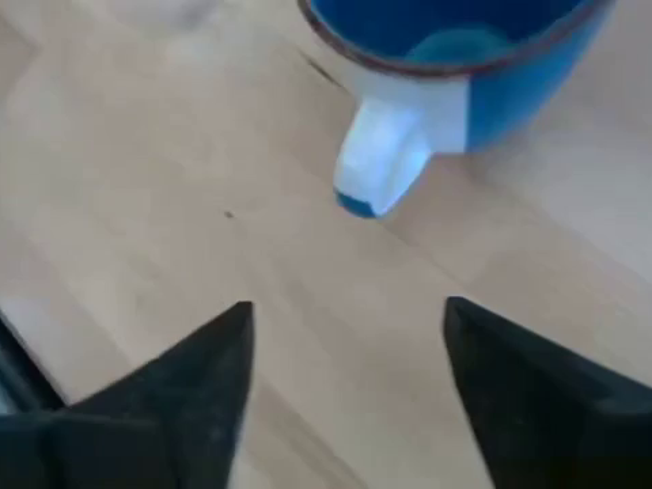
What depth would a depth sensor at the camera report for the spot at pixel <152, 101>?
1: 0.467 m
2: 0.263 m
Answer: 2
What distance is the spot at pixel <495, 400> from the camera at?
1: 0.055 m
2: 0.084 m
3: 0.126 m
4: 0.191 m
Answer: 2
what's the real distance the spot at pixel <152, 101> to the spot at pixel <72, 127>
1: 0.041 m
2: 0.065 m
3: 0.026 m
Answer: 2
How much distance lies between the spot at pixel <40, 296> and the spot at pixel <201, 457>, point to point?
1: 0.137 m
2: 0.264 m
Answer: 2
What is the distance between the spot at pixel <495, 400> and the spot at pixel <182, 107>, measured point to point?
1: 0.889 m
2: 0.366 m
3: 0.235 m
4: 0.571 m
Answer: 3
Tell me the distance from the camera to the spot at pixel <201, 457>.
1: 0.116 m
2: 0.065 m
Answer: 2
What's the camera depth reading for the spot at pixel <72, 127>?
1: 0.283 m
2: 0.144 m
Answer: 1
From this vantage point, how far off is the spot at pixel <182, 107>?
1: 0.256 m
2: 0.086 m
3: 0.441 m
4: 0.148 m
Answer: 1
